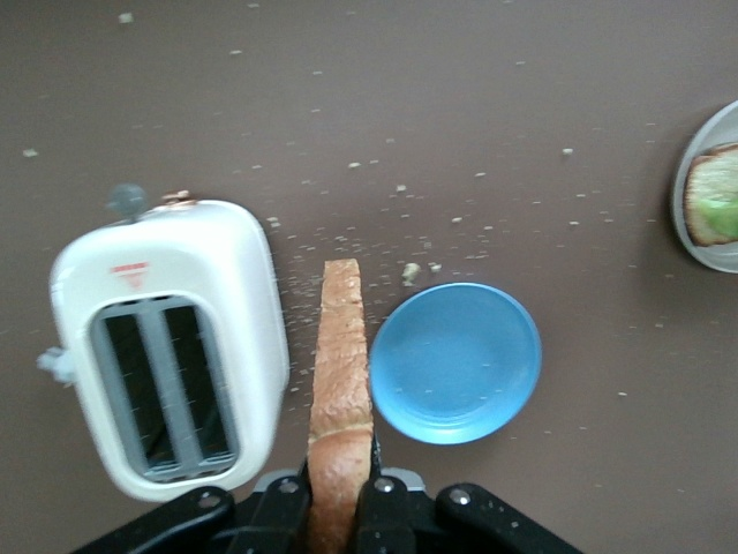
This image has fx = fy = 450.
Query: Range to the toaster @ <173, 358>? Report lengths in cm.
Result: About 32.5 centimeters from the camera.
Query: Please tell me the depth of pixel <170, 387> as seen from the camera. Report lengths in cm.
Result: Depth: 32.7 centimeters.
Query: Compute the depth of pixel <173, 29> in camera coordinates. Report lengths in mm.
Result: Estimated at 407 millimeters.
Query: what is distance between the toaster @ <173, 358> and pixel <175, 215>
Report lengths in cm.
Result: Around 10.7 centimeters, point to point.
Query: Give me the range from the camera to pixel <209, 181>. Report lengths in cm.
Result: Roughly 44.4 centimeters.
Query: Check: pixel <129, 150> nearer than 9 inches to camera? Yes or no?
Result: no
